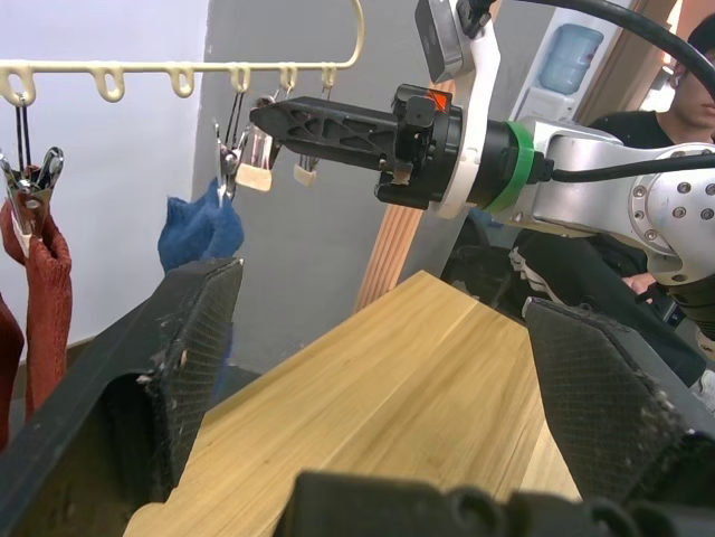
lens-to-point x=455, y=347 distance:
540 millimetres
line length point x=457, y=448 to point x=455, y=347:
157 millimetres
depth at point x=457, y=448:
401 millimetres
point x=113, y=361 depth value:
61 millimetres
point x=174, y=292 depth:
76 millimetres
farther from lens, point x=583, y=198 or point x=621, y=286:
point x=621, y=286
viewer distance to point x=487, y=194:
249 millimetres
